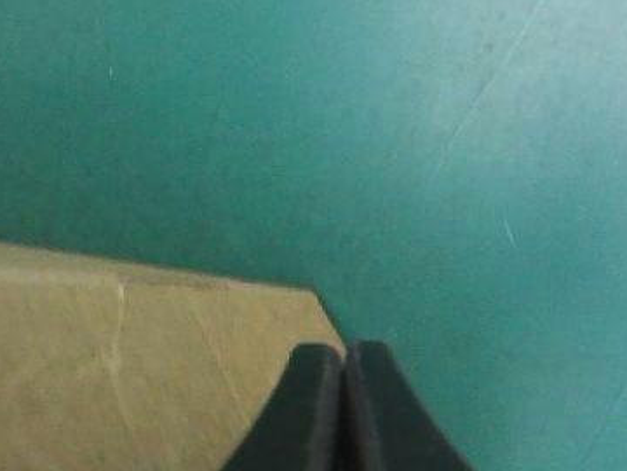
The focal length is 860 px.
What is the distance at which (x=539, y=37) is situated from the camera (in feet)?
0.799

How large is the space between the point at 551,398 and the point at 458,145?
0.256ft

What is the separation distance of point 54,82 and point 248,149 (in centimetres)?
7.2

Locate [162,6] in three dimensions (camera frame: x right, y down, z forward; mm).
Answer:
(-49, -74, 276)

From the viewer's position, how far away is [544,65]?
0.244 metres

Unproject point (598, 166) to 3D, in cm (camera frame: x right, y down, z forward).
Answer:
(8.1, -2.0, 24.3)

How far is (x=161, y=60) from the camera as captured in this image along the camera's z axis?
0.278 meters

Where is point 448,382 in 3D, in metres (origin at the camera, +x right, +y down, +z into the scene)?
(0.041, 0.044, 0.262)

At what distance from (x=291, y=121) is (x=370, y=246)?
4.6 cm

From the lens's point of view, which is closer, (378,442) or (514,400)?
(378,442)

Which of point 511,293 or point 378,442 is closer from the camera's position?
point 378,442

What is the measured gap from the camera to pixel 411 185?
25.9 centimetres

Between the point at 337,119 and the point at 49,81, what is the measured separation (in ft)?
0.331

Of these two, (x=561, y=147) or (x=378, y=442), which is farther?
(x=561, y=147)

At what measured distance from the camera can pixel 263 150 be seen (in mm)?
271

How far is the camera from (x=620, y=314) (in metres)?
0.245

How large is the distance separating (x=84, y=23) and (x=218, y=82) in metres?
0.052

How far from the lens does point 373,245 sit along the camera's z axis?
0.264 meters

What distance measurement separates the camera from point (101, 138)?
0.286 meters

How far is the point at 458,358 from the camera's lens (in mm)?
260

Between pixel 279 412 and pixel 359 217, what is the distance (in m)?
0.168
